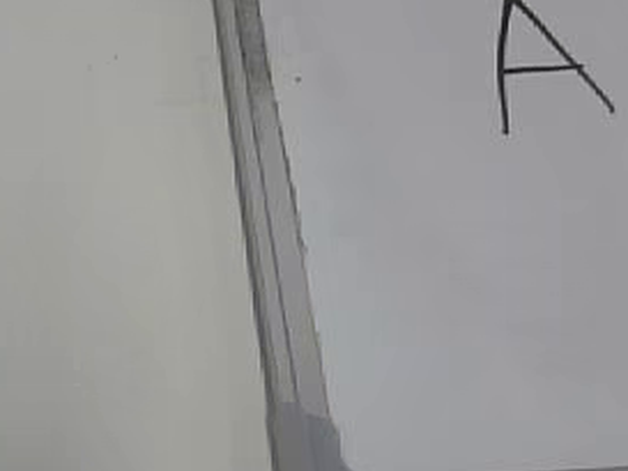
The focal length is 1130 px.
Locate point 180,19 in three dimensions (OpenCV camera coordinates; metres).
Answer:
(-0.060, -0.098, 0.514)

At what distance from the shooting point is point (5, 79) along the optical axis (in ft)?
1.584

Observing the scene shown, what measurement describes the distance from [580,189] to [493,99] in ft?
0.183

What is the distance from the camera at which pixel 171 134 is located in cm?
46.9

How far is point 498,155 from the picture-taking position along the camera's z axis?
46.5 cm

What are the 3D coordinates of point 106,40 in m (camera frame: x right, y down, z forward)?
(-0.092, -0.088, 0.502)

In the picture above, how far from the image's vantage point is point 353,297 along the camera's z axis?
0.415m

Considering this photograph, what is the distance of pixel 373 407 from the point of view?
0.386 metres

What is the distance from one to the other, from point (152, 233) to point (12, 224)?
0.182ft

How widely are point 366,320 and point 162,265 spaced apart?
0.080 meters

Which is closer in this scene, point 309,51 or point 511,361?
point 511,361

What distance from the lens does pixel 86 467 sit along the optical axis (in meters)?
0.369

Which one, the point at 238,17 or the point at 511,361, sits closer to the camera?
the point at 511,361

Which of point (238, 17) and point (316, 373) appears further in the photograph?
point (238, 17)

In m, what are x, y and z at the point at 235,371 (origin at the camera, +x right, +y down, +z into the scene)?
(-0.027, 0.048, 0.399)

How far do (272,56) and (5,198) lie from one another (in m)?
0.133

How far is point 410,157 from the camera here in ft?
1.513

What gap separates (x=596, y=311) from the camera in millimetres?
419

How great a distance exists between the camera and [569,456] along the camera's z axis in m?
0.381

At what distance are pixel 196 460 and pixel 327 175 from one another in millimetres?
133
